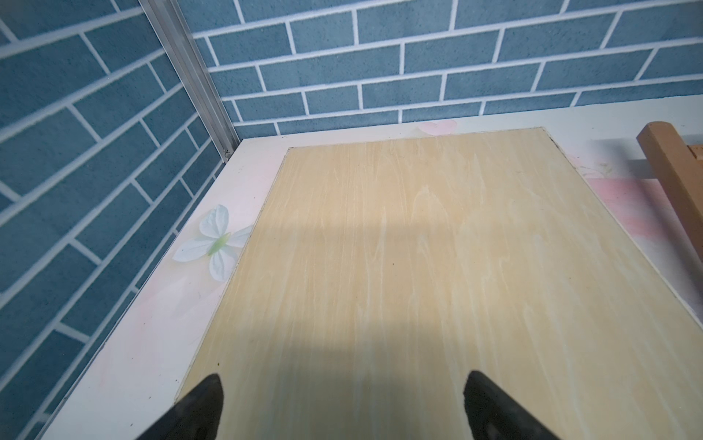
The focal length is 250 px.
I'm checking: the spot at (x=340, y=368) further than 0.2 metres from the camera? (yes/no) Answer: no
